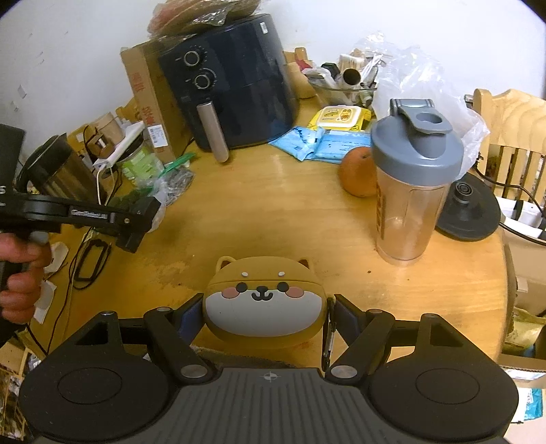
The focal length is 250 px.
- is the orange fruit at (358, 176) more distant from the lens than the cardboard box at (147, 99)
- nope
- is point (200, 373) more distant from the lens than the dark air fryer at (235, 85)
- nope
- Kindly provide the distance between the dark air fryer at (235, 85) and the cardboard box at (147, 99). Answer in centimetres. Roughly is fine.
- about 21 cm
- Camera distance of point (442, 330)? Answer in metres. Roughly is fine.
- about 0.07 m
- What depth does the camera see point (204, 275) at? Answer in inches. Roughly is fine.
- about 15 in
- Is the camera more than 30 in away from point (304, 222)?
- nope
